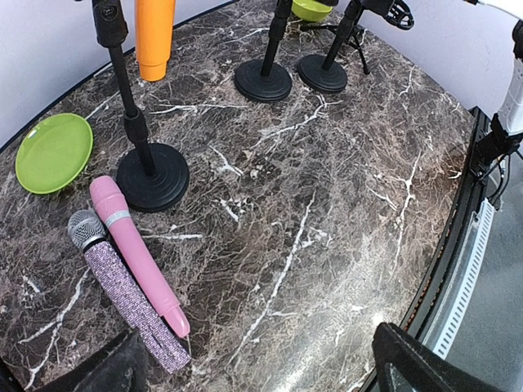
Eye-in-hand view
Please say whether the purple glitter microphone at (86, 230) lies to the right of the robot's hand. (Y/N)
N
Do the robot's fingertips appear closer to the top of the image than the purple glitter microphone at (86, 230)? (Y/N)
N
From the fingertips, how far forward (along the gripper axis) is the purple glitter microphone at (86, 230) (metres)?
about 0.198 metres
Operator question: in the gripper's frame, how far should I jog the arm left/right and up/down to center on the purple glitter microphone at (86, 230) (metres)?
left 0.213 metres and down 0.075 metres
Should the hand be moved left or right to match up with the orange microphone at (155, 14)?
left
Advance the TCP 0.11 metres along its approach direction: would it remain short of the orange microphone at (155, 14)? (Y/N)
Y
